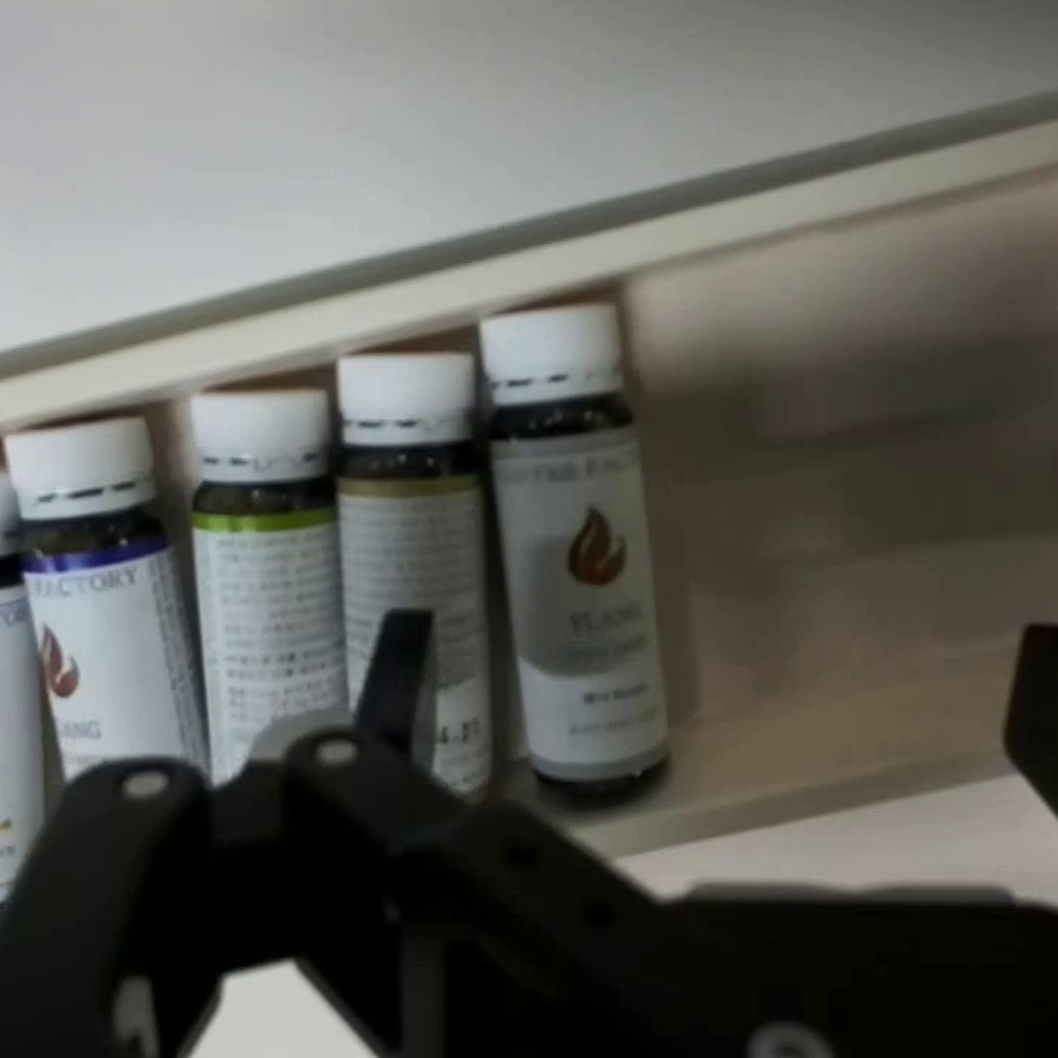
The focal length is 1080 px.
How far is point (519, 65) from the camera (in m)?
0.177
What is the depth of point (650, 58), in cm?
17.6
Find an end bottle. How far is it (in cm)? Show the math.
Position in the image: (588, 588)
Endpoints: (547, 309), (603, 789)
Size in the image = √((603 − 547)² + (789 − 309)²) = 483 px
True size ≈ 7.9 cm
Distance from the camera = focal length × true size / size in the image = 1080 × 7.9 / 483 = 17.7 cm
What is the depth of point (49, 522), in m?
0.176
